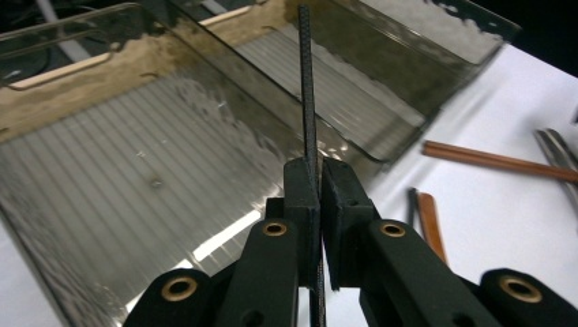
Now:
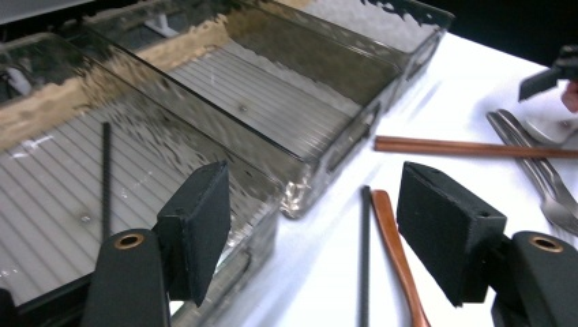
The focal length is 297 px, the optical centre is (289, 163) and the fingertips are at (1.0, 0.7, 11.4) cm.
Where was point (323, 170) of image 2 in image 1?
[384, 172]
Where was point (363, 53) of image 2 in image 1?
[427, 59]
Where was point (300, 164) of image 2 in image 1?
[373, 165]
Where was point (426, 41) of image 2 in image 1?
[490, 53]
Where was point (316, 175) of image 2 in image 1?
[377, 175]
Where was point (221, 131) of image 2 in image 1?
[291, 119]
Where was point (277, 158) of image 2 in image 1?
[350, 155]
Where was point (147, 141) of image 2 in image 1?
[212, 117]
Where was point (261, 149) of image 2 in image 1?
[334, 144]
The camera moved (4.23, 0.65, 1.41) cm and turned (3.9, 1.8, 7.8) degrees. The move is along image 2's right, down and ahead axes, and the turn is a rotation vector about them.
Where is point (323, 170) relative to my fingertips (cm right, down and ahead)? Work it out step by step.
Match in image 1: (384, 172)
Lens distortion: small
Corrected for the turn = (384, 172) rotated by (-3.9, -1.8, -7.8) degrees = (376, 180)
Parallax in x = 376 - 323 = 53 px
Pixels from centre = 376 - 289 = 87 px
Depth = (focal length * move right - pixels from centre * move ahead) / parallax = (297 * 4.23 - 87 * 1.41) / 53 = (1256.31 - 122.67) / 53 = 1133.64 / 53 = 21.4 cm
Right of the camera = (x - centre x) * depth / focal length = (323 - 289) * 21.4 / 297 = 2.4 cm
Down from the camera = (y - centre y) * depth / focal length = (170 - 163) * 21.4 / 297 = 0.5 cm
From the fingertips = (right, down, depth) - fingertips = (2.4, 0.5, 21.4) - (1.0, 0.7, 11.4) = (1.4, -0.2, 10.0) cm
Between the fingers? no
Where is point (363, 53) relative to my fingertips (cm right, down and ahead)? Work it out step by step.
Match in image 1: (427, 59)
Lens distortion: small
Corrected for the turn = (427, 59) rotated by (-3.9, -1.8, -7.8) degrees = (399, 66)
Parallax in x = 399 - 363 = 36 px
Pixels from centre = 399 - 289 = 110 px
Depth = (focal length * move right - pixels from centre * move ahead) / parallax = (297 * 4.23 - 110 * 1.41) / 36 = (1256.31 - 155.1) / 36 = 1101.21 / 36 = 30.6 cm
Right of the camera = (x - centre x) * depth / focal length = (363 - 289) * 30.6 / 297 = 7.6 cm
Down from the camera = (y - centre y) * depth / focal length = (53 - 163) * 30.6 / 297 = -11.3 cm
From the fingertips = (right, down, depth) - fingertips = (7.6, -11.3, 30.6) - (1.0, 0.7, 11.4) = (6.6, -12.0, 19.2) cm
Between the fingers? no
